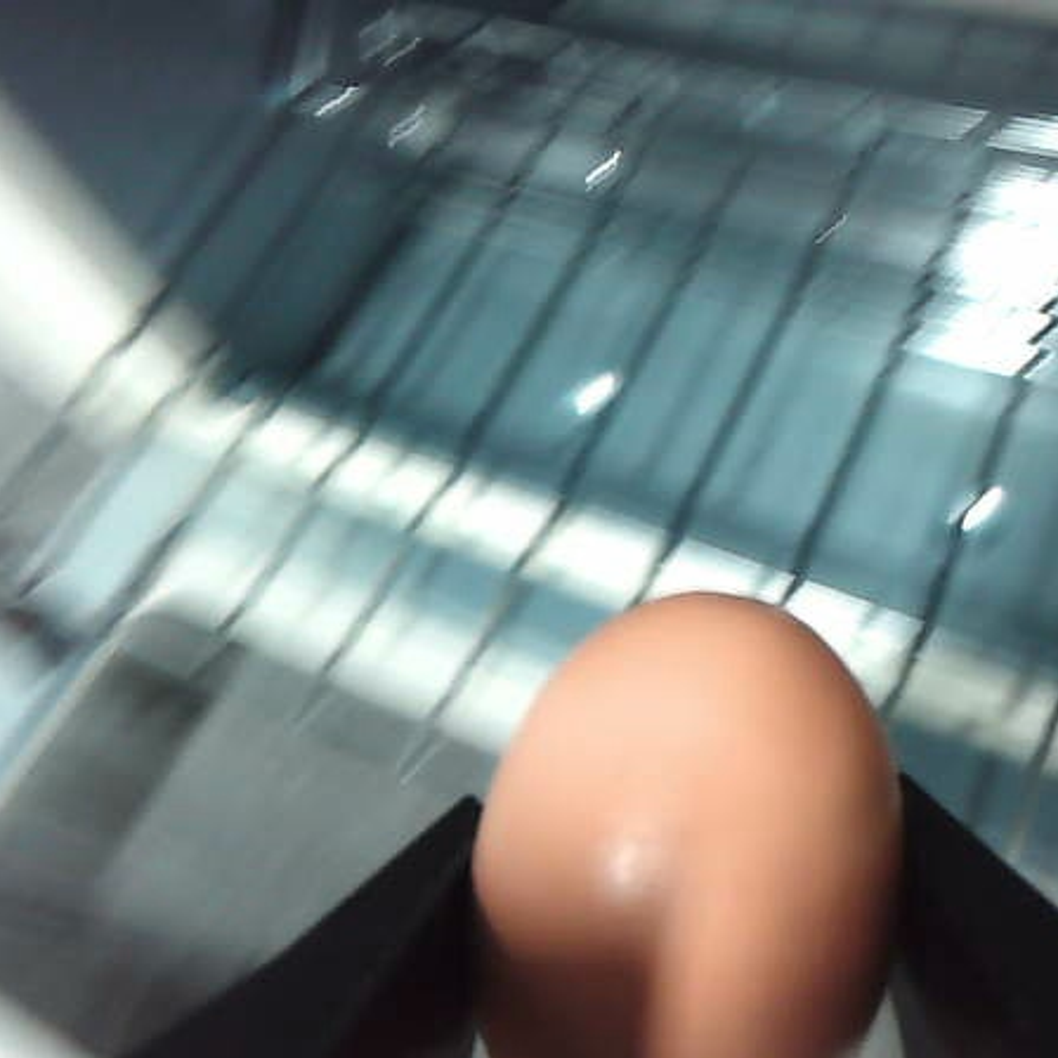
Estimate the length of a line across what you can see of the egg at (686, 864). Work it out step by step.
Real size ≈ 3.9 cm
Opposite edges: (473, 864), (898, 864)
Apparent size = 898 - 473 = 425 px
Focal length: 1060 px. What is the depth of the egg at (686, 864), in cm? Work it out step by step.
Distance = focal length × real size / apparent size = 1060 × 3.9 / 425 = 9.7 cm
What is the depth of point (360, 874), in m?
0.248
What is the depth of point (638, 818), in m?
0.090
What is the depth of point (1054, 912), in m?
0.089
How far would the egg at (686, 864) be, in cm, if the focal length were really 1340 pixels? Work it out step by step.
Distance = focal length × real size / apparent size = 1340 × 3.9 / 425 = 12.3 cm
